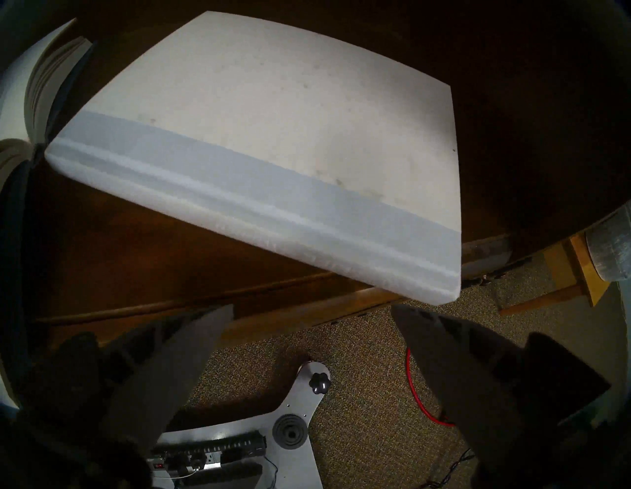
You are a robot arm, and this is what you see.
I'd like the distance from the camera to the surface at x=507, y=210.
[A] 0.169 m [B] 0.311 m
[A]

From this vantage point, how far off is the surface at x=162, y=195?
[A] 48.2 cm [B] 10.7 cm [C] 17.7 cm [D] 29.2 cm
[B]

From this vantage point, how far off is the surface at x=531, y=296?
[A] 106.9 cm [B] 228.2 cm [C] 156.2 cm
[A]

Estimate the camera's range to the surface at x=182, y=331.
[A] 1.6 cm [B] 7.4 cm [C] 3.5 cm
[B]

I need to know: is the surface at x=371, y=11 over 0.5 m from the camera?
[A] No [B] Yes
[A]

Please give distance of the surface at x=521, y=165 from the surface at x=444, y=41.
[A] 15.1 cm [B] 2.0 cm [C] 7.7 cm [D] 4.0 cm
[A]

